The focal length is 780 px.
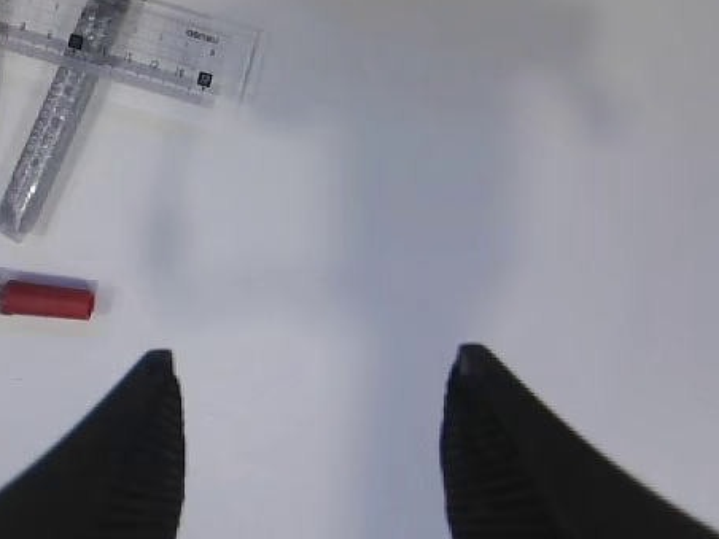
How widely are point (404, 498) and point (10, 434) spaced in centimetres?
16.4

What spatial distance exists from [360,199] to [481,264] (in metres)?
0.057

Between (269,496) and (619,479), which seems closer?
(619,479)

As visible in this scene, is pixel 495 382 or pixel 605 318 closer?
pixel 495 382

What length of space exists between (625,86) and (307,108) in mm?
130

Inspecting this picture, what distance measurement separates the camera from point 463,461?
0.111 metres

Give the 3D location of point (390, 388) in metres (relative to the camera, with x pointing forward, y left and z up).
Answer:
(0.330, -0.013, -0.049)

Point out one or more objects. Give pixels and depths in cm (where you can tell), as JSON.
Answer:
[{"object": "silver glitter glue tube", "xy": [69, 100], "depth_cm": 29.5}, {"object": "clear ruler", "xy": [29, 7]}]

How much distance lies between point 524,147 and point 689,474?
155 mm

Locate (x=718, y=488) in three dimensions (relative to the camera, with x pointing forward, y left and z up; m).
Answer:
(0.348, -0.150, -0.091)

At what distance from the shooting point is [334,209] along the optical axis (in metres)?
0.317

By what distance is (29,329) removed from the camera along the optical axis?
31.3 cm

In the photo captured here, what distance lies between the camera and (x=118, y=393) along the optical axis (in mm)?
101

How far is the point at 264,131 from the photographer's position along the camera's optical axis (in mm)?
310

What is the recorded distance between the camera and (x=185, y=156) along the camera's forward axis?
1.014 ft

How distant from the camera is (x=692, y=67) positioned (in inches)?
12.63

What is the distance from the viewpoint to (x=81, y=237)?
310 mm

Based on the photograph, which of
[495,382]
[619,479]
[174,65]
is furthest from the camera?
[174,65]
